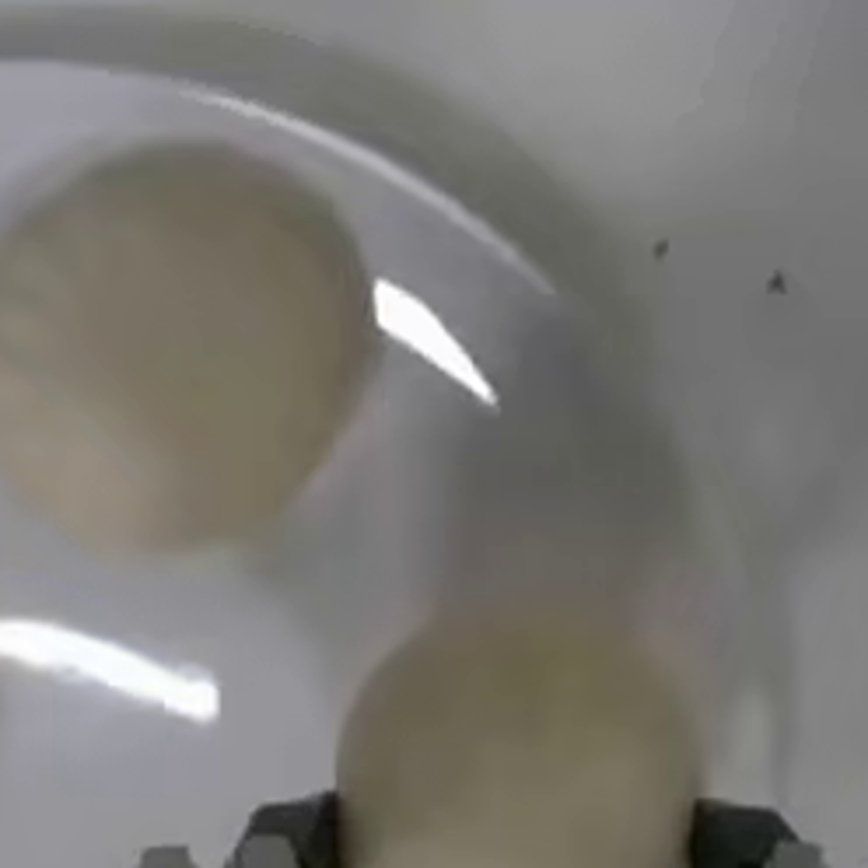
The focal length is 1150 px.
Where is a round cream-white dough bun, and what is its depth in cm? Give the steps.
Pixel: (169, 306)
Edge pixels: (19, 495), (316, 198)
Span in pixels = √((316 - 19)² + (495 - 198)²) = 420 px
Real span ≈ 10.1 cm
Depth = focal length × real span / span in pixels = 1150 × 10.1 / 420 = 27.7 cm
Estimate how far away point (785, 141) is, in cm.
29.9
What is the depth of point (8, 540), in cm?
28.4
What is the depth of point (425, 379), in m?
0.28
